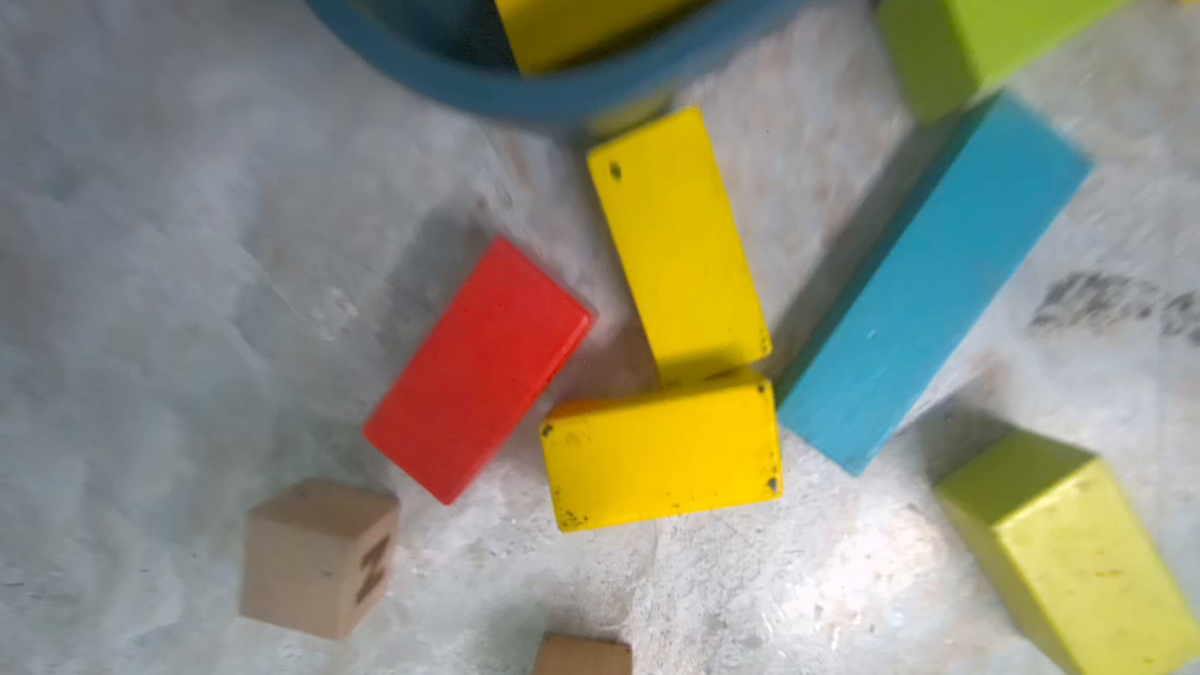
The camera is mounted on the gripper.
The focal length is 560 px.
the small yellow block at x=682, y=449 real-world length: 0.06 m.
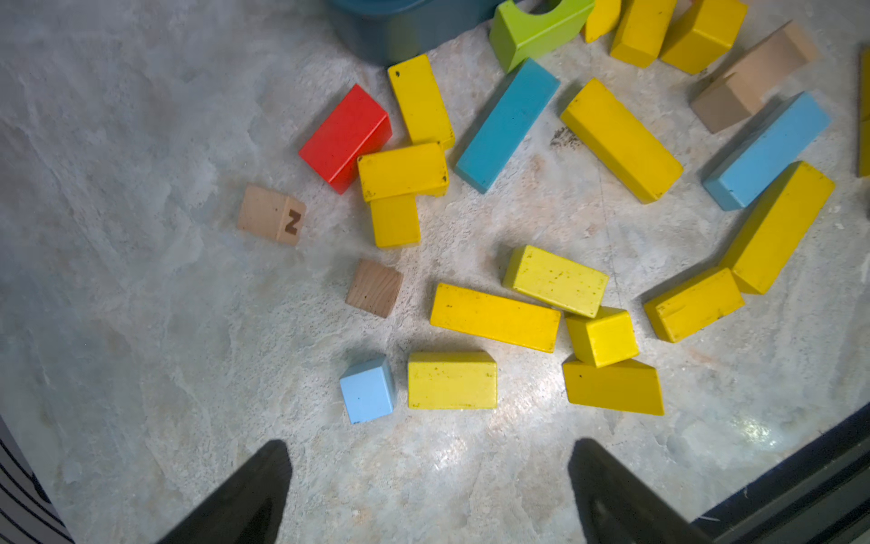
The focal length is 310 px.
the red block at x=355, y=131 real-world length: 0.06 m.
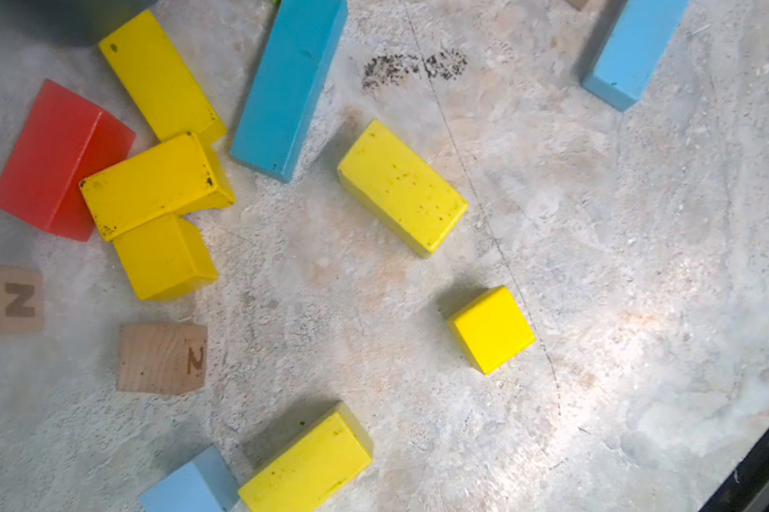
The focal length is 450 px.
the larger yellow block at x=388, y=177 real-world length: 0.06 m.
